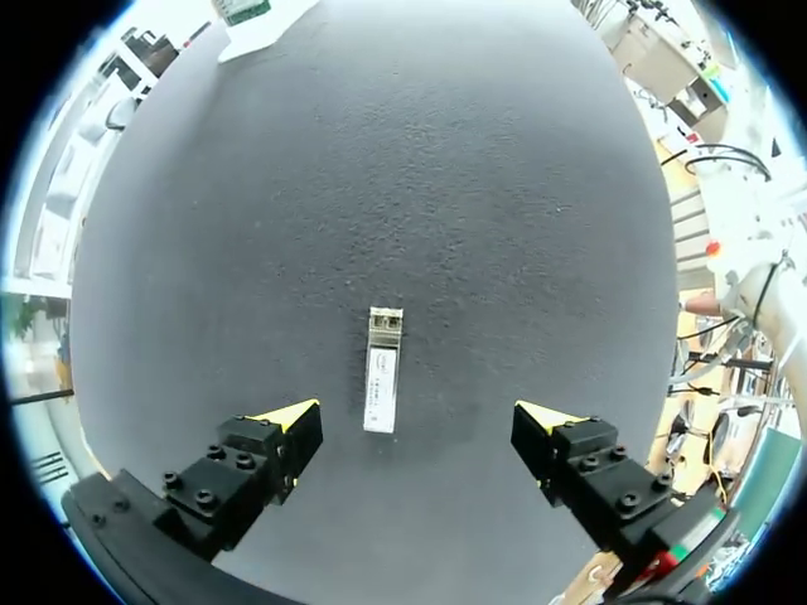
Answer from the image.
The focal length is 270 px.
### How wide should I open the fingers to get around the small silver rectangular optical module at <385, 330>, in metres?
0.013 m.

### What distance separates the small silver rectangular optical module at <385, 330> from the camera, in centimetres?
10.9 cm.

